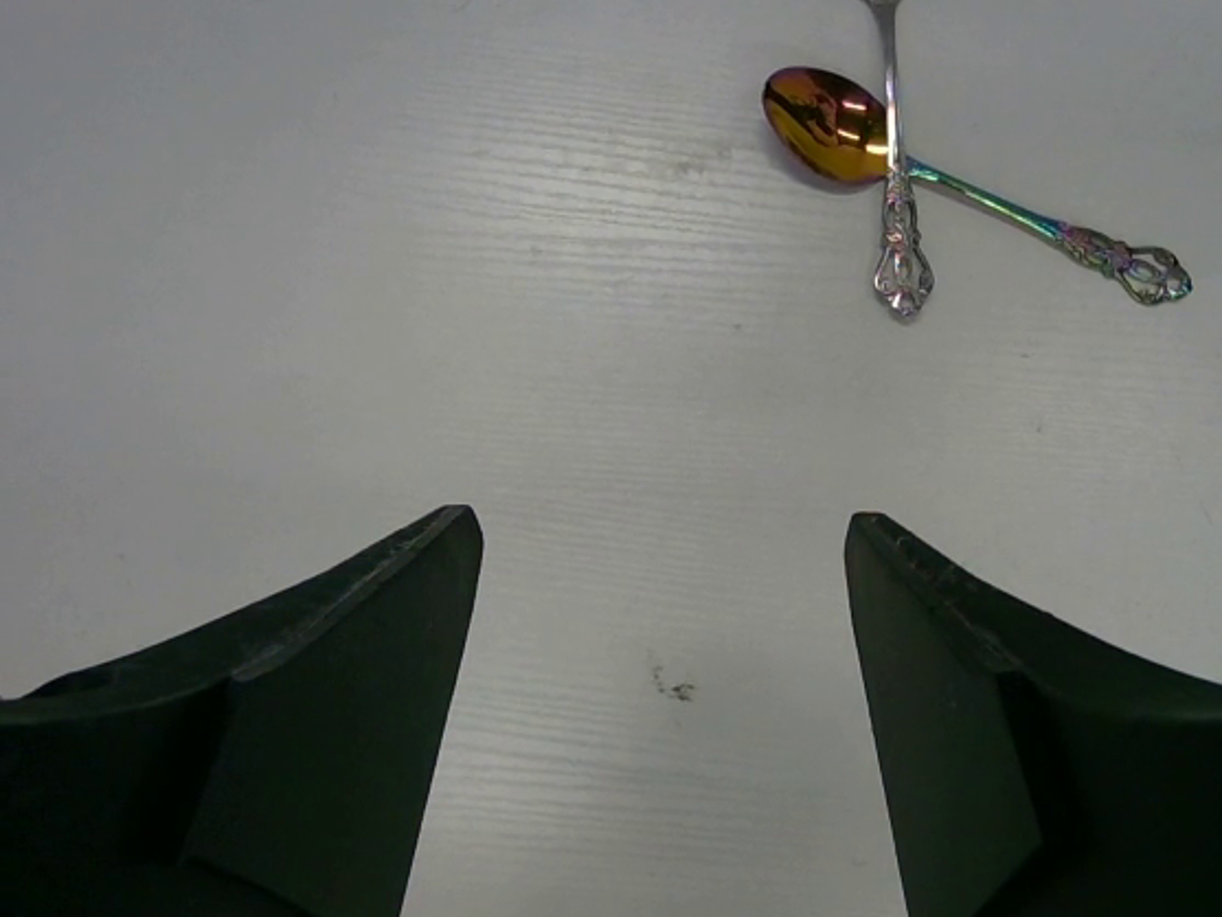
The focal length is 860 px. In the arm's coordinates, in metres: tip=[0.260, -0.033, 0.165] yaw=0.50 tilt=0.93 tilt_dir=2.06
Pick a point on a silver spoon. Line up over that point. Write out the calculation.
Silver spoon: at (889, 110)
Spot straight below the gripper: (673, 497)
Offset right in the picture: about 0.075 m
Offset up in the picture: about 0.135 m
Picture right, in the arm's axes = (cos(yaw), sin(yaw)) = (cos(0.50), sin(0.50)) = (0.878, 0.479)
Picture up, in the arm's axes = (-sin(yaw), cos(yaw)) = (-0.479, 0.878)
Move = offset right * picture right + offset up * picture up = 0.075 * (0.878, 0.479) + 0.135 * (-0.479, 0.878) = (0.001, 0.154) m
Target = tip + move = (0.260, -0.033) + (0.001, 0.154) = (0.261, 0.121) m
Distance to move = sqrt(0.001^2 + 0.154^2) = 0.154 m
Lined up before moving (within 0.02 m)? 0.154 >= 0.02, so no
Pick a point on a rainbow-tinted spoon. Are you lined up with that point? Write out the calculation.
Rainbow-tinted spoon: at (1016, 213)
Spot straight below the gripper: (673, 497)
Offset right in the picture: about 0.119 m
Offset up in the picture: about 0.099 m
Picture right, in the arm's axes = (cos(yaw), sin(yaw)) = (cos(0.50), sin(0.50)) = (0.878, 0.479)
Picture up, in the arm's axes = (-sin(yaw), cos(yaw)) = (-0.479, 0.878)
Move = offset right * picture right + offset up * picture up = 0.119 * (0.878, 0.479) + 0.099 * (-0.479, 0.878) = (0.057, 0.144) m
Target = tip + move = (0.260, -0.033) + (0.057, 0.144) = (0.317, 0.111) m
Distance to move = sqrt(0.057^2 + 0.144^2) = 0.155 m
Lined up (within 0.02 m)? 0.155 >= 0.02, so no
